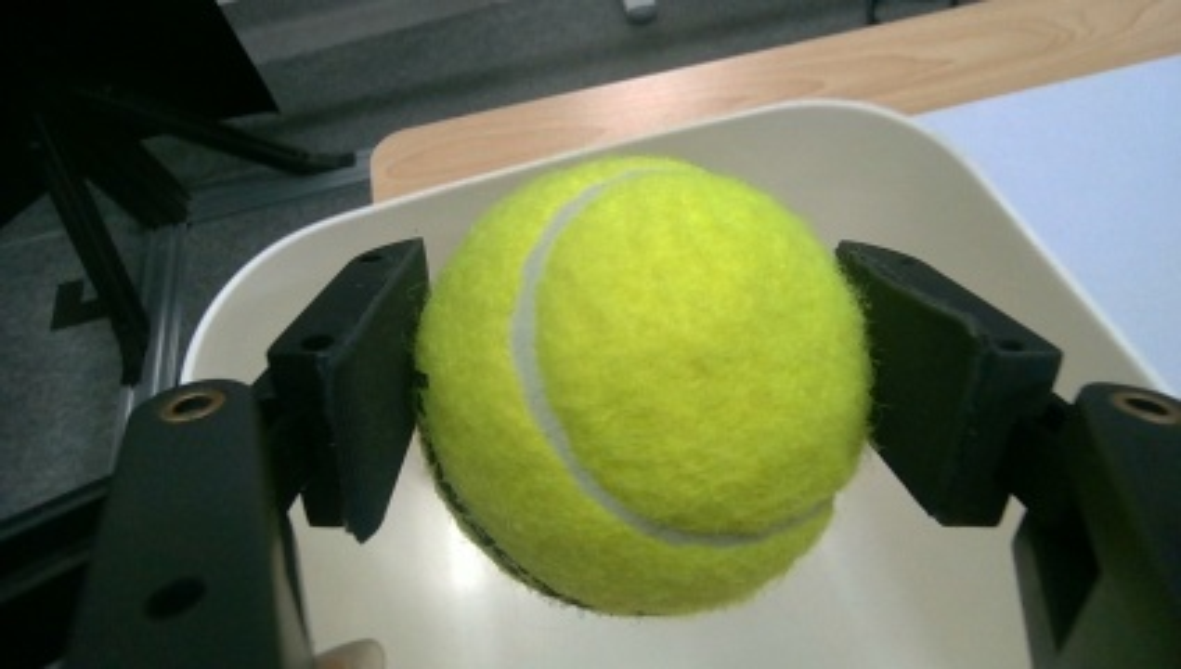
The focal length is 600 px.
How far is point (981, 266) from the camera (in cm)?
13.6
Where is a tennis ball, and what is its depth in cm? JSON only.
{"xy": [642, 358], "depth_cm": 7.6}
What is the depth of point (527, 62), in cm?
136.6
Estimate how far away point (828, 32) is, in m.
1.36
